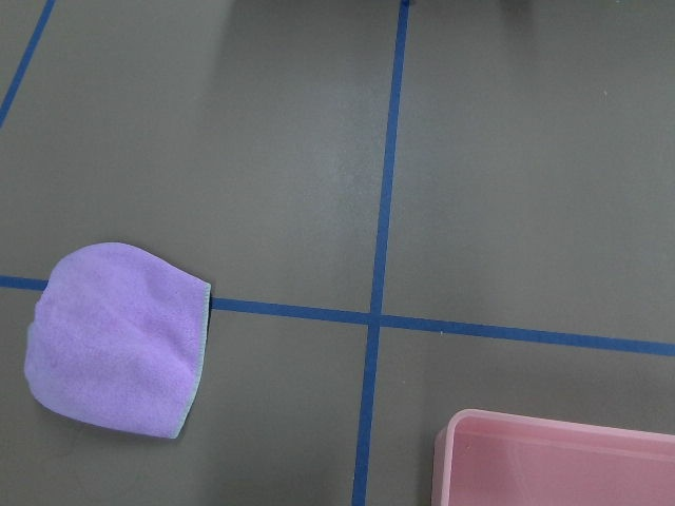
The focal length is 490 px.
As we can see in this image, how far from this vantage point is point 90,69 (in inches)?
20.39

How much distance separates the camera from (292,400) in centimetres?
39.7

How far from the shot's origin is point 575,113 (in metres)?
0.48

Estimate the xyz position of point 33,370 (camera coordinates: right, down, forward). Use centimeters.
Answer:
(-23.4, 9.1, 37.2)

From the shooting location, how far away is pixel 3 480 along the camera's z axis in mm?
381

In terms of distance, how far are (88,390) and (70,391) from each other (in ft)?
0.04

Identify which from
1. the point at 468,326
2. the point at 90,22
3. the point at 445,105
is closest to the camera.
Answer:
the point at 468,326

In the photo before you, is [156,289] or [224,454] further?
[156,289]

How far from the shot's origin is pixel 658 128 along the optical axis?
476 millimetres

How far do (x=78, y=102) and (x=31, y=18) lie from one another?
140 millimetres

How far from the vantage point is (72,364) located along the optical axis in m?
0.36

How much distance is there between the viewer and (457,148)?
0.47m

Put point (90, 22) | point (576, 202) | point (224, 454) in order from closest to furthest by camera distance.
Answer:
point (224, 454) < point (576, 202) < point (90, 22)

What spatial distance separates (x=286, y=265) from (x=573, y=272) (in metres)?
0.25

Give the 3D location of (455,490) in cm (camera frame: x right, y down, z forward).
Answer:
(8.8, 18.1, 36.8)

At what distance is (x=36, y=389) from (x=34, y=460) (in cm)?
5.9

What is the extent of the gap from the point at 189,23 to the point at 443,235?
364 millimetres

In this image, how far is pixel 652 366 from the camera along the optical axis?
398 millimetres

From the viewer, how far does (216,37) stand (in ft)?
1.73

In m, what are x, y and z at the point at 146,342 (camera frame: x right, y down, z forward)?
(-0.156, 0.074, 0.396)

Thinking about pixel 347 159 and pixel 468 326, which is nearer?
pixel 468 326

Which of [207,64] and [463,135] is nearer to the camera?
[463,135]

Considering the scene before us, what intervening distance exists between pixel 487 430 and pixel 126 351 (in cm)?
28.0
